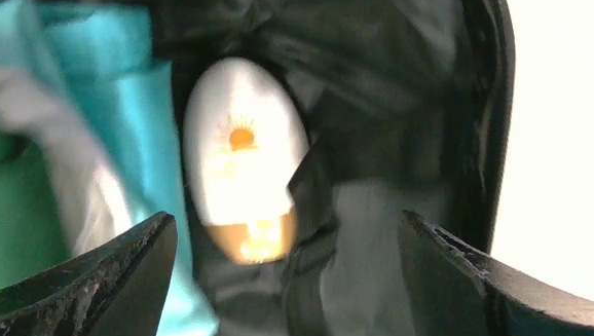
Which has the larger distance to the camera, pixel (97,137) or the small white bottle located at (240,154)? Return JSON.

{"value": "small white bottle located at (240,154)"}

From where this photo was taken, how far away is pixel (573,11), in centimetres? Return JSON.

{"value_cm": 23.6}

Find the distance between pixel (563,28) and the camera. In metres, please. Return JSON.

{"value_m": 0.238}

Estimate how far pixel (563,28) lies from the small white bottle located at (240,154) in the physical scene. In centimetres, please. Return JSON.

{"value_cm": 18.8}

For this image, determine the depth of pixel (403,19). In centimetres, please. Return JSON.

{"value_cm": 14.2}

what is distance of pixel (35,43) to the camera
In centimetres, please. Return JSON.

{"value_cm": 15.2}

